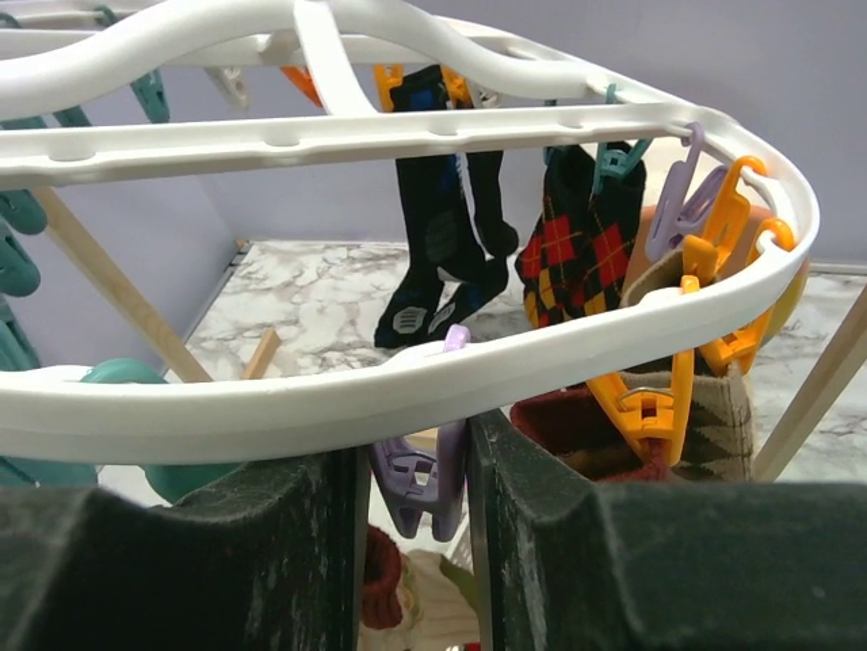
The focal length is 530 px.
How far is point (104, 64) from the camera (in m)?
0.21
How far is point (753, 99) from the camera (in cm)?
54.5
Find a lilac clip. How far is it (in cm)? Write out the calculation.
Position in the image: (396, 461)
Opposite edges: (420, 450), (444, 541)
Size in the image = √((444 − 420)² + (541 − 450)²) = 94 px
Real size ≈ 2.5 cm
Depth = focal length × real size / size in the image = 530 × 2.5 / 94 = 14.1 cm
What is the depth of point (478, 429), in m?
0.11
